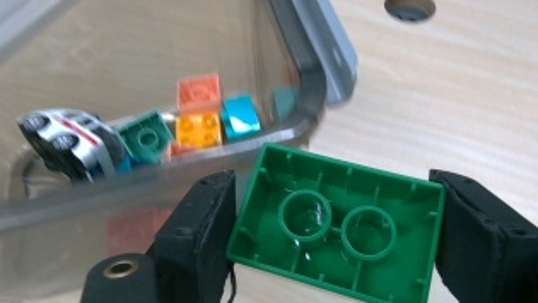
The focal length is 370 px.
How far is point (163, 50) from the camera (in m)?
0.34
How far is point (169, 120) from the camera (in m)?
0.29
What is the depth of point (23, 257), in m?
0.16
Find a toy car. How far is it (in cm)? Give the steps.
Position in the image: (76, 142)
Edges: (31, 145), (123, 145)
Size in the image = 123 - 31 = 92 px
Real size ≈ 6.2 cm
Depth = focal length · real size / size in the image = 370 · 6.2 / 92 = 24.9 cm
